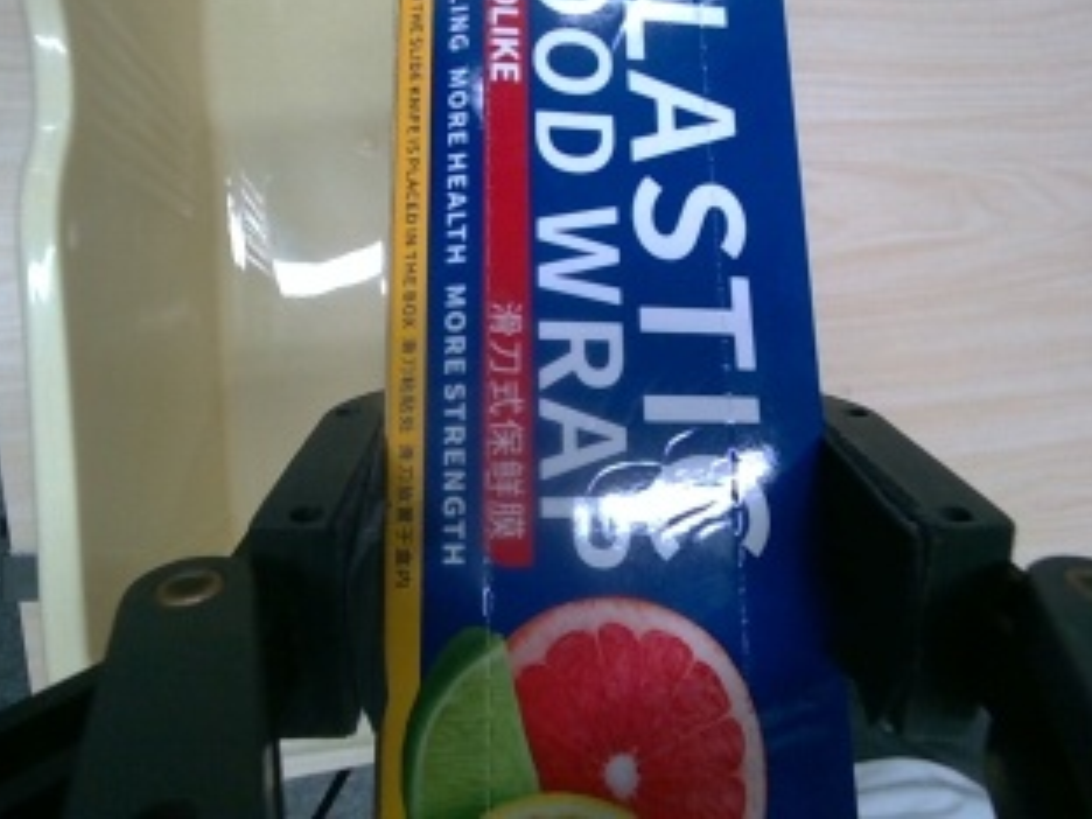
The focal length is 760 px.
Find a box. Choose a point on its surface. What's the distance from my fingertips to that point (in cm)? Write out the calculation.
Where the fingertips would meet: pixel (583, 449), depth ≈ 11.4 cm
Box: pixel (617, 687), depth ≈ 8.0 cm
Forward = object depth − fingertip depth = 8.0 − 11.4 = -3.4 cm
Right of the fingertips ≈ 0.1 cm
Down from the fingertips ≈ 2.3 cm
Distance = √(forward² + right² + down²) = √((-3.4)² + 0.1² + 2.3²) = 4.1 cm
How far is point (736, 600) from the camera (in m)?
0.085
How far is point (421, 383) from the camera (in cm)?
8.8
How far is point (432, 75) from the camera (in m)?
0.097
